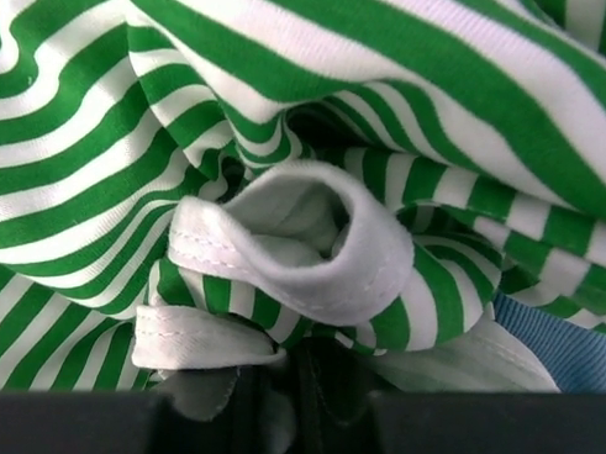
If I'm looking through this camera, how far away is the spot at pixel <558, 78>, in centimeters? 7.3 centimeters
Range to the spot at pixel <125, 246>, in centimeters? 12.0 centimeters
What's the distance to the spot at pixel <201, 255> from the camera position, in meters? 0.097 meters
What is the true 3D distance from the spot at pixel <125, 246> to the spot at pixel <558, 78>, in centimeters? 9.8 centimeters
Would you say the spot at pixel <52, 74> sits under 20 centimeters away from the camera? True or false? true
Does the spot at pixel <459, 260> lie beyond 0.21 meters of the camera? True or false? false
